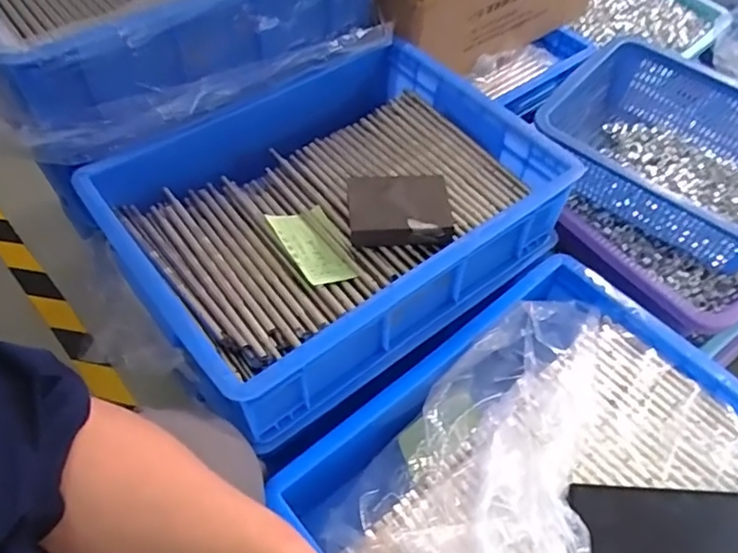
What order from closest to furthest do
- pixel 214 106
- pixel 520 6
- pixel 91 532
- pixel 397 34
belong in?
1. pixel 91 532
2. pixel 214 106
3. pixel 397 34
4. pixel 520 6

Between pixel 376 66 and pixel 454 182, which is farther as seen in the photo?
pixel 376 66

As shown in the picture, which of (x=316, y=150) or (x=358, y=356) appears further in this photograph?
(x=316, y=150)

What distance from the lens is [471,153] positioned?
0.644 m

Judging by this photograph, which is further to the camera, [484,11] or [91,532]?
[484,11]

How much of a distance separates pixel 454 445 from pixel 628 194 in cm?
37.2

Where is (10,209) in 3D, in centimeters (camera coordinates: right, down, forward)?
(-79.5, -14.9, 131.2)

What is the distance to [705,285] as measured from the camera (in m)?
0.693

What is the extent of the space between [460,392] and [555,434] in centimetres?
12.8

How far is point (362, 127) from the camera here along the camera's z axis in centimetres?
66.3

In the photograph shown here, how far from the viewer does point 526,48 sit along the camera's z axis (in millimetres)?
859

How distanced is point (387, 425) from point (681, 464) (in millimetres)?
265

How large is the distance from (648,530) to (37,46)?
2.076ft

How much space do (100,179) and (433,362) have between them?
0.361 metres

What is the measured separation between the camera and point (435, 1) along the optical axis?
683 millimetres

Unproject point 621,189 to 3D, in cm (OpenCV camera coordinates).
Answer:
(29.7, -10.3, 69.6)

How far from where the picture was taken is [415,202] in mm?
581

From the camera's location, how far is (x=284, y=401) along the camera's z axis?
51.3 cm

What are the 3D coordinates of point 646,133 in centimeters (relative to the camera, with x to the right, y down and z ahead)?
(36.4, -18.9, 77.8)

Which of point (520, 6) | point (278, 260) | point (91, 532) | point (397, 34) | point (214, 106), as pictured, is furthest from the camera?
point (520, 6)

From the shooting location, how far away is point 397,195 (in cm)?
58.1

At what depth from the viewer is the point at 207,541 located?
306 millimetres

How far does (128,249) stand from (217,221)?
85 mm
